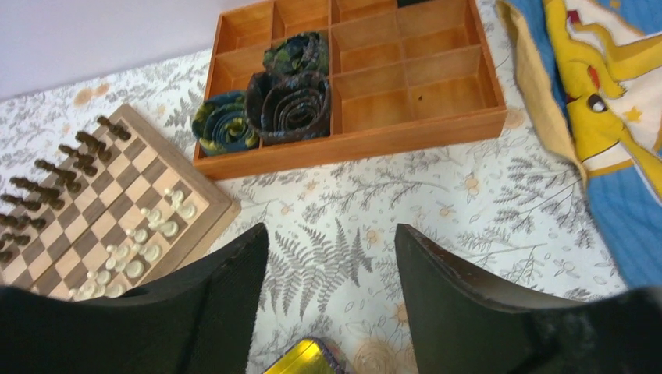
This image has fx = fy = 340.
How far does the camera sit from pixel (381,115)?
It's roughly 0.404 metres from the lens.
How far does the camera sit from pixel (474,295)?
It's roughly 0.071 metres from the lens.
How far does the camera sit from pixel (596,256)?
It's roughly 0.293 metres from the lens.
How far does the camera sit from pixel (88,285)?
It's roughly 0.396 metres from the lens.
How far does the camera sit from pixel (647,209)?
It's roughly 0.281 metres from the lens.
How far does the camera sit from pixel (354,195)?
It's roughly 0.379 metres from the lens.
